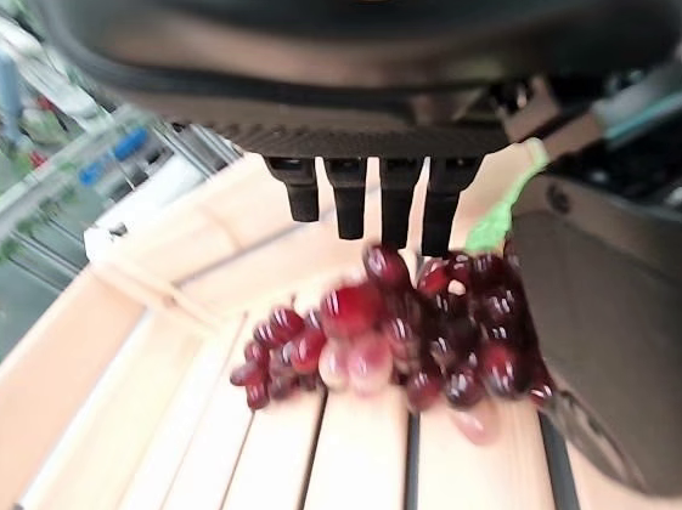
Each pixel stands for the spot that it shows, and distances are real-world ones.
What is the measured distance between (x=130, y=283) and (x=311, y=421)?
0.24m

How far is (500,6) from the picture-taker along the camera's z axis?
0.05m

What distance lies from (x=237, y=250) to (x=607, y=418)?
0.937ft

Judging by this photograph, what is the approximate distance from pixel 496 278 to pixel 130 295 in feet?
1.12

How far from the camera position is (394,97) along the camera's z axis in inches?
2.31

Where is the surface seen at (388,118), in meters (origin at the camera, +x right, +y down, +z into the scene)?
(0.008, -0.023, 0.064)

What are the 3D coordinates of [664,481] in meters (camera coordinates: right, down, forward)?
(0.080, 0.056, 0.083)

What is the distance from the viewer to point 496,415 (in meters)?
0.16

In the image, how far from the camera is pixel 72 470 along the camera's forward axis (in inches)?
10.89

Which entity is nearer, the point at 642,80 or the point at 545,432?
the point at 642,80

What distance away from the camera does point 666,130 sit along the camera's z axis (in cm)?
5.9

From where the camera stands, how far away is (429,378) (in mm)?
167

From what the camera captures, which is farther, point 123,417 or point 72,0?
point 123,417

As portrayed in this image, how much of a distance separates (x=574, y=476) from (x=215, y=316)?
32.6 centimetres

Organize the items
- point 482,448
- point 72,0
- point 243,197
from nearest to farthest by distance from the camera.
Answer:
point 72,0 < point 482,448 < point 243,197

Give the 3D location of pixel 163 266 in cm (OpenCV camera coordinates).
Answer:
(-16.2, 1.1, 35.3)

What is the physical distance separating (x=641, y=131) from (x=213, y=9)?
0.221 feet

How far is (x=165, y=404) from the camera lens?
0.33 meters

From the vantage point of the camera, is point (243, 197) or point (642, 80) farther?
point (243, 197)

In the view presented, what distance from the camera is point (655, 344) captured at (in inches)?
2.63

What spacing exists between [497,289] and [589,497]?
0.08 meters

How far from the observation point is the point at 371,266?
0.17m

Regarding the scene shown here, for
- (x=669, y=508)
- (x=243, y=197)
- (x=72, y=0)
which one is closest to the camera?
(x=72, y=0)
